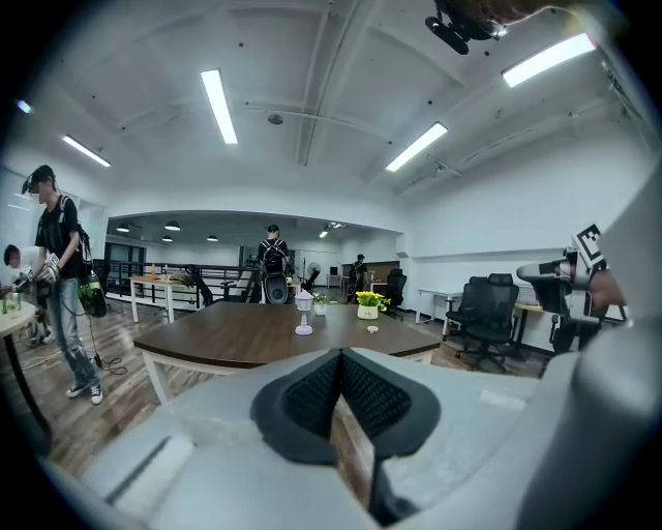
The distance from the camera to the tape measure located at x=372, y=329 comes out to 0.68 m.
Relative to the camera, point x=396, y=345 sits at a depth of 0.53 m.
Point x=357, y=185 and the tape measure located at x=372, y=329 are 3.55 m apart.
